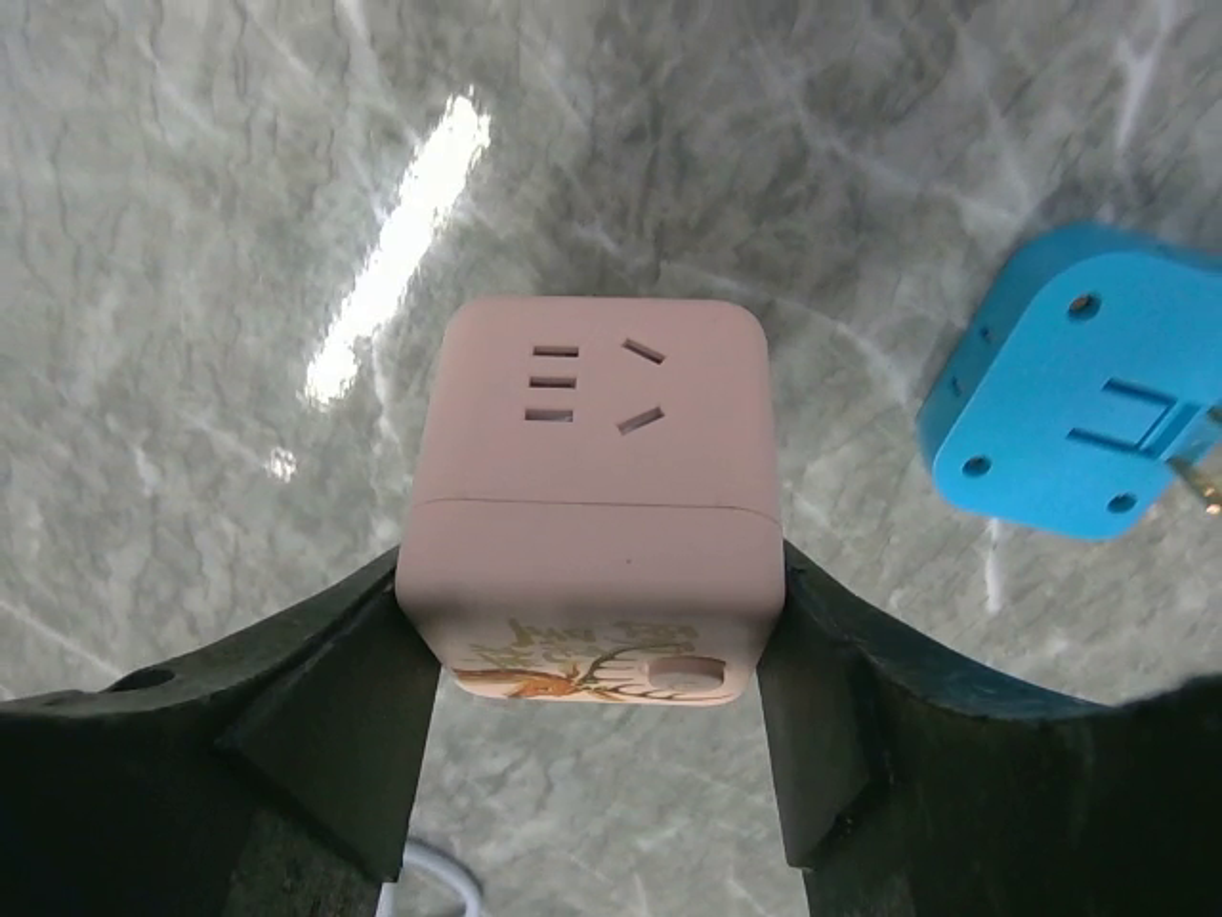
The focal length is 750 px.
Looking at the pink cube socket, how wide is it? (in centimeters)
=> approx. 5.6 cm
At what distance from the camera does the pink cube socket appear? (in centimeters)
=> approx. 11.0 cm
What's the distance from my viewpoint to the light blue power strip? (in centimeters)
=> approx. 15.1 cm
